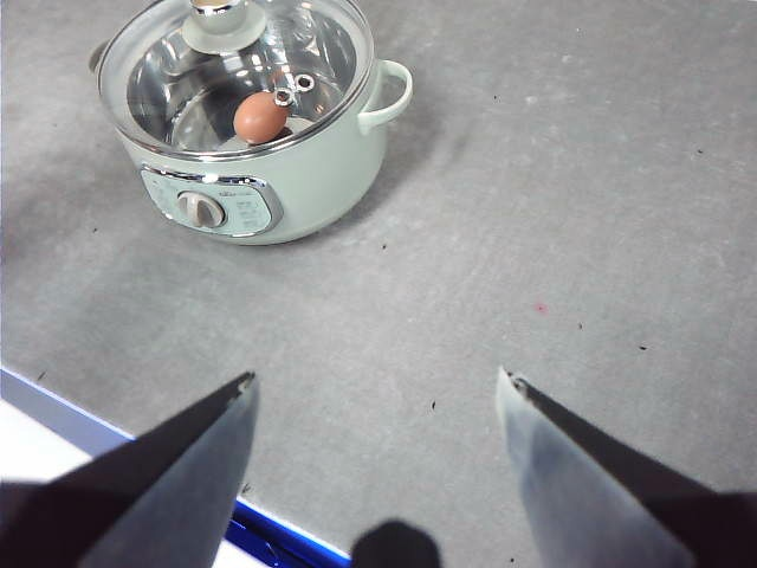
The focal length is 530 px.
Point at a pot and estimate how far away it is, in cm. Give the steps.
Location: (314, 184)
Opposite edges: (112, 122), (387, 122)
Size in the image = 387 − 112 = 275 px
Physical size ≈ 22.4 cm
Distance from the camera = focal length × physical size ÷ size in the image = 530 × 22.4 ÷ 275 = 43.2 cm
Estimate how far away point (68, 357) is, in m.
0.475
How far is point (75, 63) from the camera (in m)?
0.672
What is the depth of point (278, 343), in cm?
47.3
